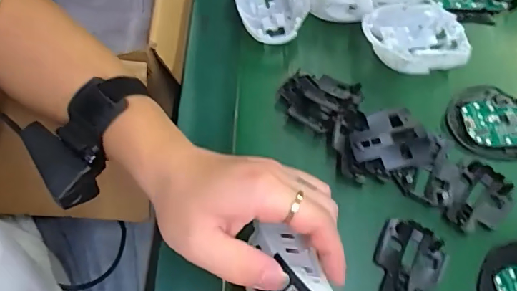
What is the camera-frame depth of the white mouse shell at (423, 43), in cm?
43.7
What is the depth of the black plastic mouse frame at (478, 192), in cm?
37.5
